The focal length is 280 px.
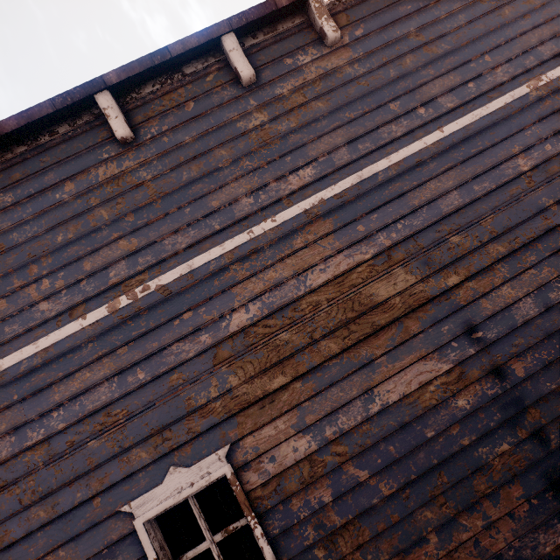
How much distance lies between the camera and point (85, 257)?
9.30 ft

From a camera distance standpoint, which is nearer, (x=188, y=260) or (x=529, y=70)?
(x=188, y=260)

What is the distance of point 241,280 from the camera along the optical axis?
279cm

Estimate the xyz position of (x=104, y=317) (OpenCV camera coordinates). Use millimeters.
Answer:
(-1716, 364, 2738)

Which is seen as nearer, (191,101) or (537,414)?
(537,414)

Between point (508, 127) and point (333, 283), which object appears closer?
point (333, 283)

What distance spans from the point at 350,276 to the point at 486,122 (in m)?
2.33

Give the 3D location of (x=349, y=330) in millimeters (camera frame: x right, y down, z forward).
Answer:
(680, 492, 2738)

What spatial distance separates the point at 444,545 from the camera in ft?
8.05

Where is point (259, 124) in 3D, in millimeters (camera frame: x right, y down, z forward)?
(-225, -1698, 3061)

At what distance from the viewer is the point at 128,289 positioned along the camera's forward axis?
2777 millimetres

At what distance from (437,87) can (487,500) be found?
420 cm

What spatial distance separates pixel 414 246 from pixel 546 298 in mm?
1389

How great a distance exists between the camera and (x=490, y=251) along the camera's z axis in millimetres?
2871

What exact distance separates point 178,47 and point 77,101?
3.87 feet

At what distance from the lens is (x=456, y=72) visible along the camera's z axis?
126 inches

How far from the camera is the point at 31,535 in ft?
8.04

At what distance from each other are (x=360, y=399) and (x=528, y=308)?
191 cm

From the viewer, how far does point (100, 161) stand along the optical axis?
2979mm

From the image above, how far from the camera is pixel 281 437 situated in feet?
8.45

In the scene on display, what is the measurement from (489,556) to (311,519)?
1.57 meters
